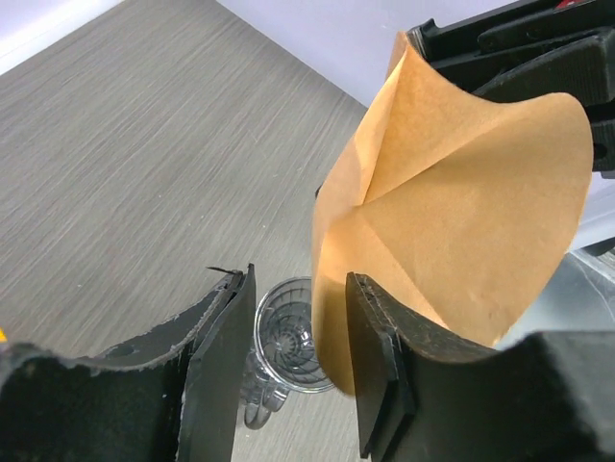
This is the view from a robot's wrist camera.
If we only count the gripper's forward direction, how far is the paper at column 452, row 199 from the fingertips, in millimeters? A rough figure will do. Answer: 18 millimeters.
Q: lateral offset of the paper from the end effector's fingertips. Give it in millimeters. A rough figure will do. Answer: 57 millimeters right.
